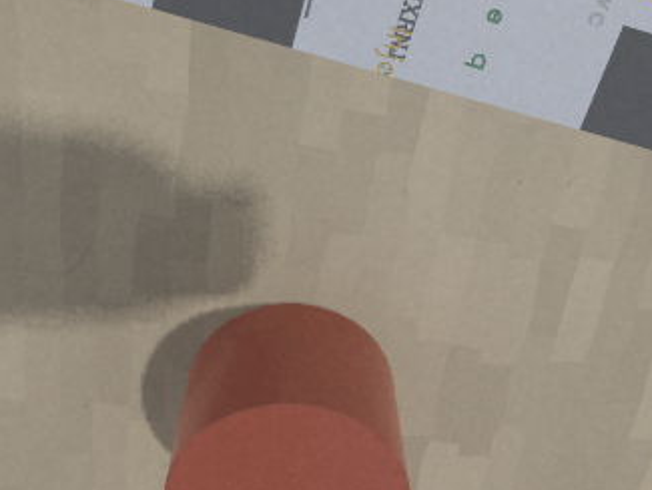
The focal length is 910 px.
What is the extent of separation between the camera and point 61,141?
0.196 metres

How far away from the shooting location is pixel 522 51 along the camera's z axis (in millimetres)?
170

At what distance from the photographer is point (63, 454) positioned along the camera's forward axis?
0.752 ft

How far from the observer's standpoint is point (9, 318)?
213mm

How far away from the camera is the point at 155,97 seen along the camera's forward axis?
7.57 inches

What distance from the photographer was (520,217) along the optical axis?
205mm
